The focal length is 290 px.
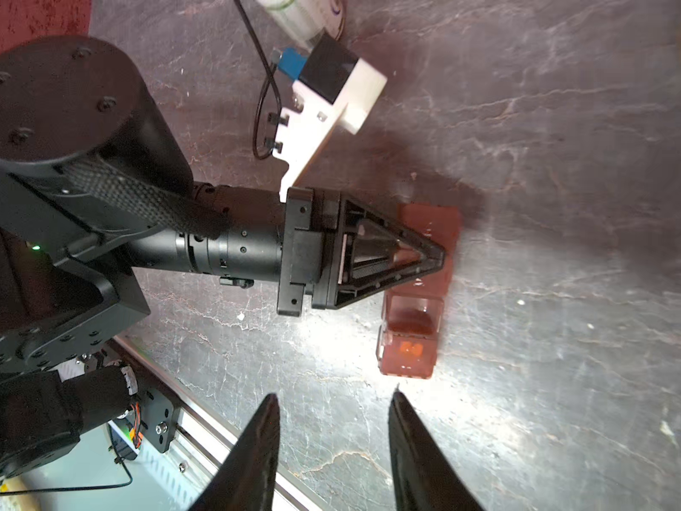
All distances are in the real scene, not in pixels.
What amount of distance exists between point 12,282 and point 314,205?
0.151m

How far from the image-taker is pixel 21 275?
0.449 ft

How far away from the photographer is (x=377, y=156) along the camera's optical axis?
0.785 feet

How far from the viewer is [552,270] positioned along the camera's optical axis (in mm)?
194

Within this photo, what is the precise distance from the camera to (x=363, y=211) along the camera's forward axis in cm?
16.7

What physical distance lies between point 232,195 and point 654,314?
0.846 ft

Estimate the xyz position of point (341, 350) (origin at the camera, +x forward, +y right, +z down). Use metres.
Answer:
(0.259, 0.000, 0.079)

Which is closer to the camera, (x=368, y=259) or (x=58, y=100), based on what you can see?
(x=58, y=100)

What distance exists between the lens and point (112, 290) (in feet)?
0.491

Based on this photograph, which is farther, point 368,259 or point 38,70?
point 368,259

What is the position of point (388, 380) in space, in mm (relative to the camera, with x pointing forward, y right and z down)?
(242, 39, 97)

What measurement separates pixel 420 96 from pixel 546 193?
0.365ft

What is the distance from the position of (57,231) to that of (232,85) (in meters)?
0.244

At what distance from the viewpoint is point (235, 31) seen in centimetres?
29.7

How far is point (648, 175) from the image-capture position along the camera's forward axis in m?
0.174

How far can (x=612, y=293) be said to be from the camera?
18.3cm

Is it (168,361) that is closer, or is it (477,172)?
(477,172)
